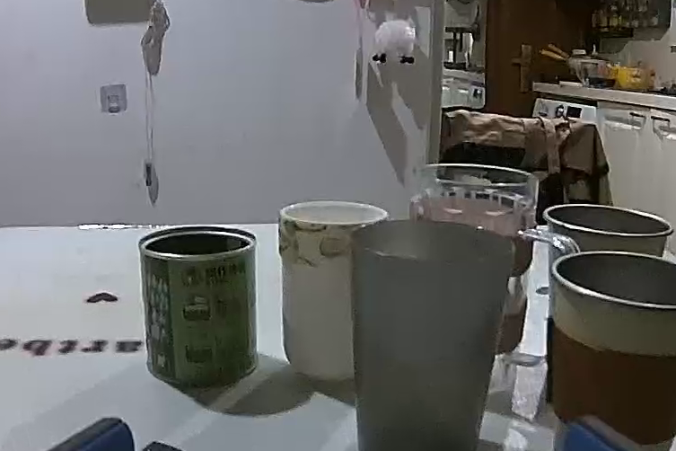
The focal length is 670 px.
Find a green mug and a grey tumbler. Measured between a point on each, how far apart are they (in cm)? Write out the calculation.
Green mug: at (197, 272), depth ~ 37.0 cm
Grey tumbler: at (427, 285), depth ~ 26.8 cm
Offset across the image ~ 11.7 cm
Depth offset = 37.0 - 26.8 = 10.2 cm
Total distance = sqrt(offset across the image**2 + depth offset**2) = sqrt(11.7**2 + 10.2**2) = 15.5 cm
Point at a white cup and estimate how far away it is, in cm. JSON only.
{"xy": [318, 232], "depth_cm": 36.3}
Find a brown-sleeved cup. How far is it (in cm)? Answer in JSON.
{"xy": [632, 338], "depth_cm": 25.0}
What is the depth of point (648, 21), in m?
2.85
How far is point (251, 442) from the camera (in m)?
0.33
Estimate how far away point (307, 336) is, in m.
0.39
